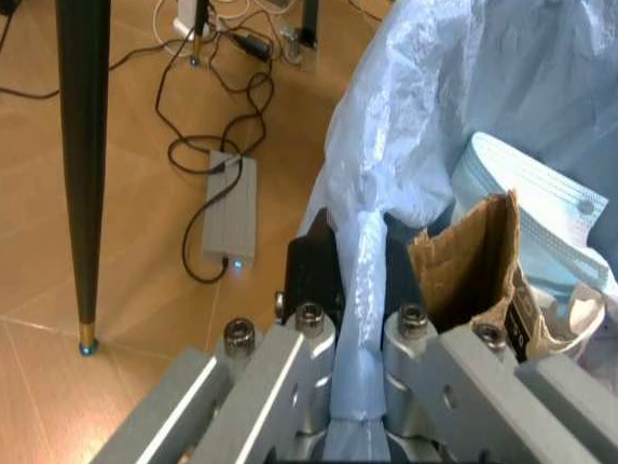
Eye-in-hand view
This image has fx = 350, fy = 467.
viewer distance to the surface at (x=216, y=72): 1156 millimetres
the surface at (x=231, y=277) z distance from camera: 862 millimetres
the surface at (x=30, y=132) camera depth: 862 millimetres
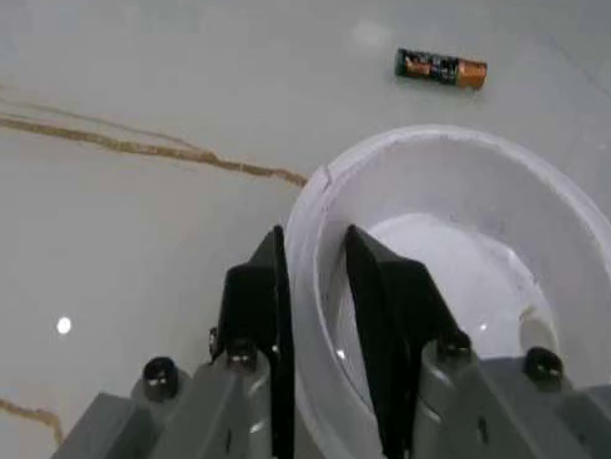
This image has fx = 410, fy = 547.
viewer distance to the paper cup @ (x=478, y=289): 132 millimetres
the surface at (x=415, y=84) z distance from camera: 204 millimetres
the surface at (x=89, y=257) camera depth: 131 millimetres
